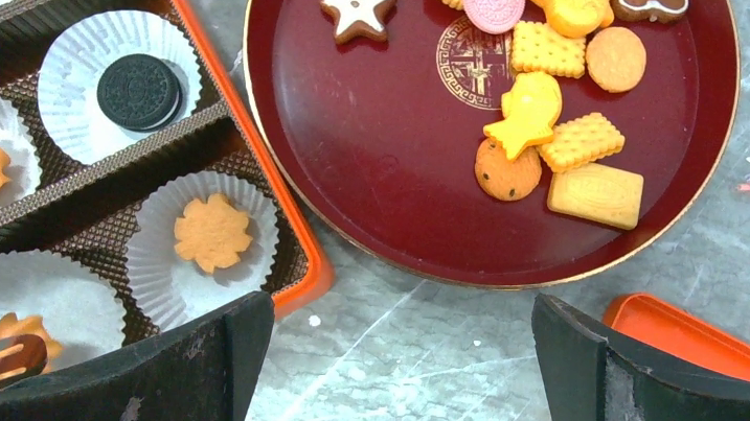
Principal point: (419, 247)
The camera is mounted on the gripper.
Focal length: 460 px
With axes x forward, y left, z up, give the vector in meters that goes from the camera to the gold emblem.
(0.294, -0.034, 0.128)
